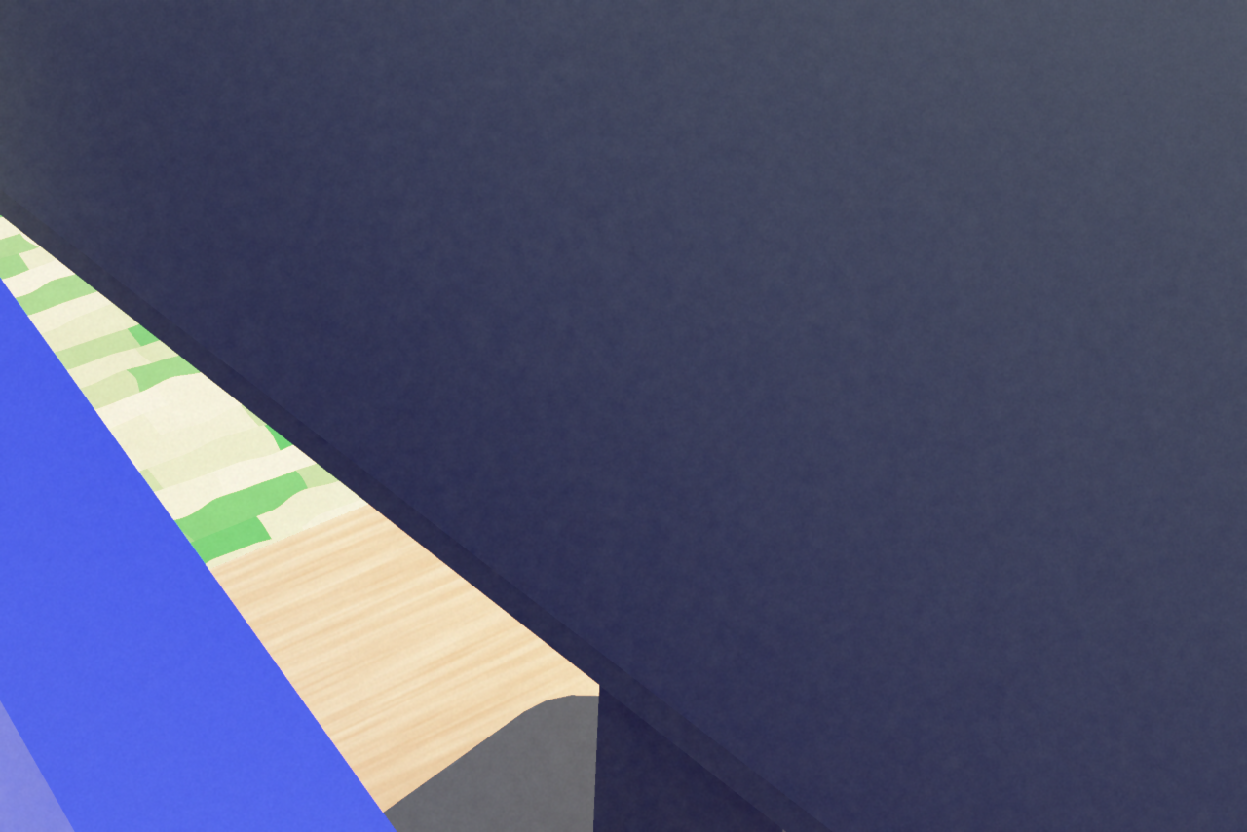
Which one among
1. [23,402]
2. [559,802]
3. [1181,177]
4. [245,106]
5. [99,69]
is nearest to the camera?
[23,402]

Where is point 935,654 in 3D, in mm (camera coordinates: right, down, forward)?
(53, 40, 332)

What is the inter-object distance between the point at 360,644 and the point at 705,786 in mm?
219

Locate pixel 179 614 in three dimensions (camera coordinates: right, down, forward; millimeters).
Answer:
(-37, 16, 162)

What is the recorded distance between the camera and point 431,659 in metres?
0.618

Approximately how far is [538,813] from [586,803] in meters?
0.014

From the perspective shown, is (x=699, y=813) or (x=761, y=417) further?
(x=699, y=813)

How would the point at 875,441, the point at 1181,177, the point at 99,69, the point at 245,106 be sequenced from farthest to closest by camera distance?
the point at 99,69, the point at 245,106, the point at 875,441, the point at 1181,177

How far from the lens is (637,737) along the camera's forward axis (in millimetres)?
439

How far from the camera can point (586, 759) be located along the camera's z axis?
57.7cm

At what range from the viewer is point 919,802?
0.355 meters

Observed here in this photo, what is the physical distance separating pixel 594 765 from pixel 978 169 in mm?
334

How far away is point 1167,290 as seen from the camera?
26.2 cm

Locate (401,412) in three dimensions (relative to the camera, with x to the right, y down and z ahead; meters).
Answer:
(-0.048, -0.001, 0.428)

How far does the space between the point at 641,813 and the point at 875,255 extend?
19.6cm

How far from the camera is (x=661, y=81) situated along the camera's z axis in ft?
1.038

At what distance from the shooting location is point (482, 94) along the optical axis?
353 mm

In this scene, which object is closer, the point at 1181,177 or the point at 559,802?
the point at 1181,177

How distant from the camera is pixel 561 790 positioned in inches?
22.35

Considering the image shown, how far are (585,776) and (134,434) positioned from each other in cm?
157.7

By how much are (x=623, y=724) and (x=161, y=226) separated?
16.3 centimetres

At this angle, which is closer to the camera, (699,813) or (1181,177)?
(1181,177)

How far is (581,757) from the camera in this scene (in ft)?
1.893
